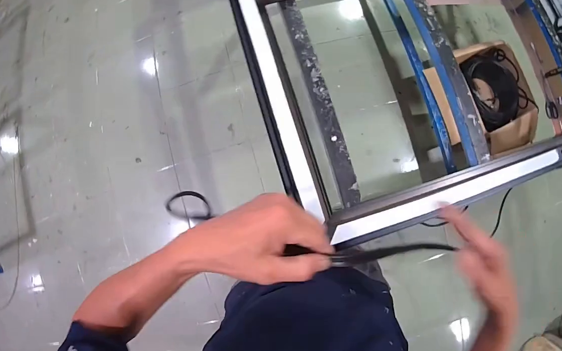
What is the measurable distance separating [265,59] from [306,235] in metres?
0.448

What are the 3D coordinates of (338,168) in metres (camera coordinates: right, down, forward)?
(0.117, -0.015, 0.626)

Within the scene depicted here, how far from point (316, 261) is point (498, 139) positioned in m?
1.362

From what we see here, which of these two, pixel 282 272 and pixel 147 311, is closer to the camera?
pixel 282 272

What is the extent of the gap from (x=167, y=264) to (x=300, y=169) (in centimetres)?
36.3

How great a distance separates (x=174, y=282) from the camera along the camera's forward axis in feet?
0.894

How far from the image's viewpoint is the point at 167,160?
1.470 metres

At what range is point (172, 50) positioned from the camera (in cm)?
153.6

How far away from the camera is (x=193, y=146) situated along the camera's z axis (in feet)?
4.798

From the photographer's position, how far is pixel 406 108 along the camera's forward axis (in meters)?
1.420

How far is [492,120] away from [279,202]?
1443mm

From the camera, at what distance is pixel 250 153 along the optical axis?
57.98 inches

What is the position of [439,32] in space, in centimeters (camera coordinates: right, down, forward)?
(38.5, -37.1, 64.4)

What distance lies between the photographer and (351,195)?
620 millimetres

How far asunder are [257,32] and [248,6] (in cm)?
7.7

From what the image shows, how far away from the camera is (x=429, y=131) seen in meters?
1.420

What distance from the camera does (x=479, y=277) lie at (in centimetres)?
29.8

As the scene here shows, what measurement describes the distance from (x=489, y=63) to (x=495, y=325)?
159.5 cm

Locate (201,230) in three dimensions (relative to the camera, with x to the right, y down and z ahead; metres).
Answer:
(-0.071, 0.048, 0.266)
